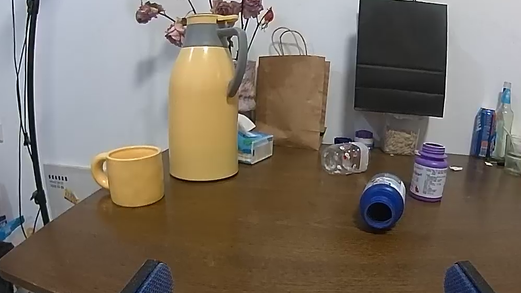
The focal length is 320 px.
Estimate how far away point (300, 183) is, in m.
0.606
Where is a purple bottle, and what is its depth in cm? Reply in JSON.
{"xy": [430, 164], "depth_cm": 53.4}
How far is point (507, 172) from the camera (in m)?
0.807
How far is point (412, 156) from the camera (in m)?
0.901
